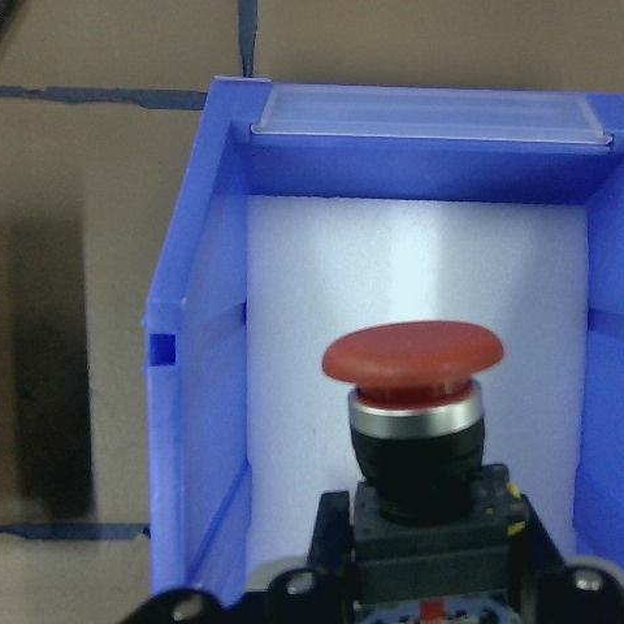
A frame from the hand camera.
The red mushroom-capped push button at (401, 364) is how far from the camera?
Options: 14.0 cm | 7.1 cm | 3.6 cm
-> 14.0 cm
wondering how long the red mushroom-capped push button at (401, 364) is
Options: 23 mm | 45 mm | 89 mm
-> 45 mm
